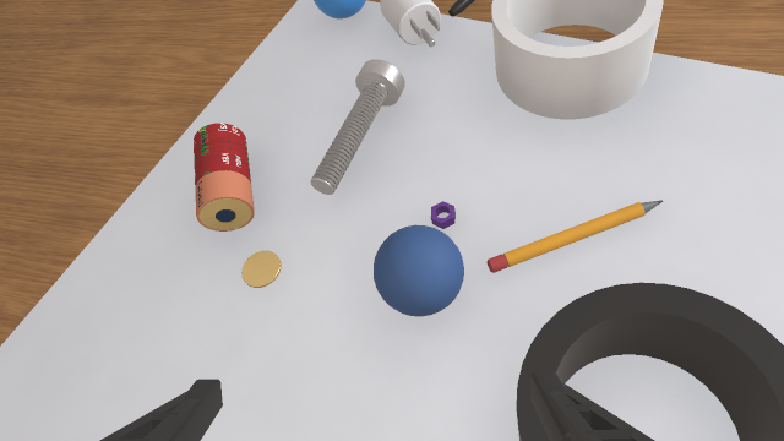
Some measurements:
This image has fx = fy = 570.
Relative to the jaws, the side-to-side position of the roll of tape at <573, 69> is 99 millimetres to the right.
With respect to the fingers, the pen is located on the right.
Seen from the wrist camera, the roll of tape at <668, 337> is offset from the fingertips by 117 millimetres to the right.
